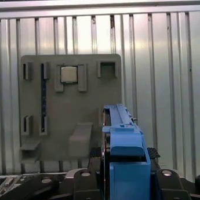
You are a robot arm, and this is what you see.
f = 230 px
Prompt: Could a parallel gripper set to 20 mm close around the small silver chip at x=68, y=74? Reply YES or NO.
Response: NO.

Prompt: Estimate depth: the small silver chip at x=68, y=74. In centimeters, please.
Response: 46.7 cm.

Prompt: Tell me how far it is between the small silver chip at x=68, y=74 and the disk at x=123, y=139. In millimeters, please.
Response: 351 mm.

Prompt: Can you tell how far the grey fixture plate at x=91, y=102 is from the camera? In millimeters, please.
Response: 474 mm.

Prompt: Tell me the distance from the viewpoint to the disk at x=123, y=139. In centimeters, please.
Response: 12.8 cm.

